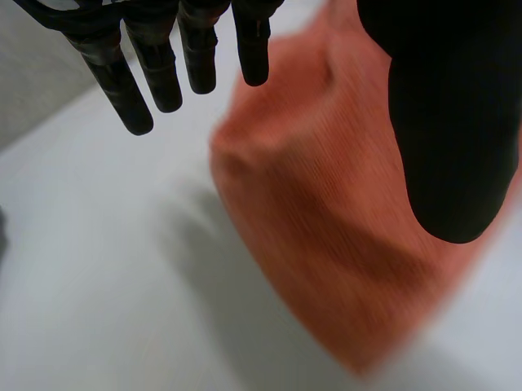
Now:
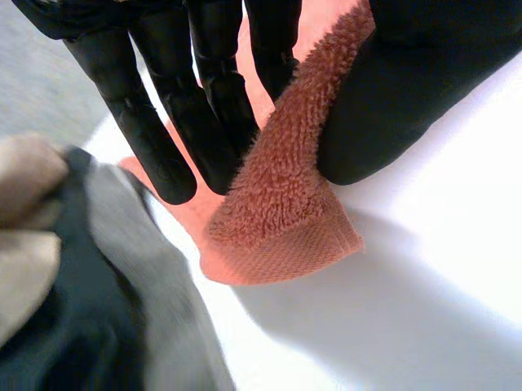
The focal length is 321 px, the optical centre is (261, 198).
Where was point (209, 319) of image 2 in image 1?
out of view
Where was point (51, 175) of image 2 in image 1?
out of view
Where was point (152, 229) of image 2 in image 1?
out of view
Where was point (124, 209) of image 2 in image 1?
out of view
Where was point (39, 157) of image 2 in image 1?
out of view
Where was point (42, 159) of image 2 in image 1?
out of view
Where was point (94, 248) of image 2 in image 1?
out of view
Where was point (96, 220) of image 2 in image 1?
out of view
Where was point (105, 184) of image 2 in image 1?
out of view
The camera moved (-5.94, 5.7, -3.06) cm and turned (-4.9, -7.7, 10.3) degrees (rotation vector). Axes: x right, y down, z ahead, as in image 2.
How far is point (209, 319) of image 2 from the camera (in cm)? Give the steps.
In image 1: out of view, so can't triangulate
Depth by eye: about 20.8 cm
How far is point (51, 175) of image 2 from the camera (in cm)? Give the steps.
In image 1: out of view, so can't triangulate
Depth by eye: about 26.6 cm
